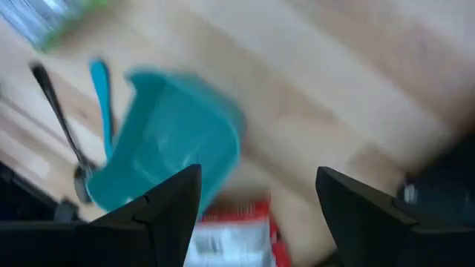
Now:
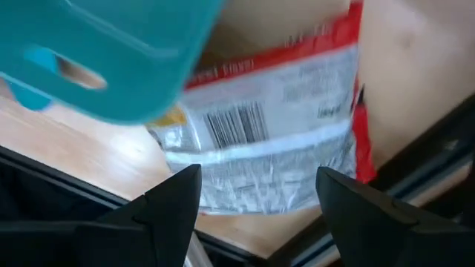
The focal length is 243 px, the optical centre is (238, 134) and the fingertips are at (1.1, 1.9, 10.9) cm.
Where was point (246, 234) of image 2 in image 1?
out of view
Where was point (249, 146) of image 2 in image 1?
[214, 256]
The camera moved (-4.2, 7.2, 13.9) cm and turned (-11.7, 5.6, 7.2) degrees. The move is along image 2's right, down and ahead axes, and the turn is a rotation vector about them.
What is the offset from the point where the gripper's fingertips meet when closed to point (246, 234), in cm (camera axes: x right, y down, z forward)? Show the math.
Match in image 1: out of view, so can't triangulate
Estimated depth: about 23.2 cm
Right of the camera = (x - centre x) * depth / focal length = (246 - 238) * 23.2 / 243 = 0.8 cm
Down from the camera = (y - centre y) * depth / focal length = (234 - 134) * 23.2 / 243 = 9.5 cm
Offset = (right, down, depth) - fingertips = (0.8, 9.5, 23.2) - (1.1, 1.9, 10.9) = (-0.3, 7.6, 12.3) cm
If I closed now, would that point be between the fingertips? no
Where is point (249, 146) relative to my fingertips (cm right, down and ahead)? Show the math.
Match in image 1: (214, 256)
Lens distortion: small
Without the rotation = (214, 256) rotated by (11.7, -5.6, -7.2) degrees = (204, 203)
Shift in y = 203 - 146 = 57 px
Pixels from centre = 203 - 134 = 69 px
Depth = (focal length * move down - pixels from centre * move ahead) / shift = (243 * 7.2 - 69 * 13.9) / 57 = (1749.6 - 959.1) / 57 = 790.5 / 57 = 13.9 cm
Right of the camera = (x - centre x) * depth / focal length = (249 - 238) * 13.9 / 243 = 0.6 cm
Down from the camera = (y - centre y) * depth / focal length = (146 - 134) * 13.9 / 243 = 0.7 cm
Offset = (right, down, depth) - fingertips = (0.6, 0.7, 13.9) - (1.1, 1.9, 10.9) = (-0.5, -1.2, 3.0) cm
If I closed now, would that point be between the fingertips? no
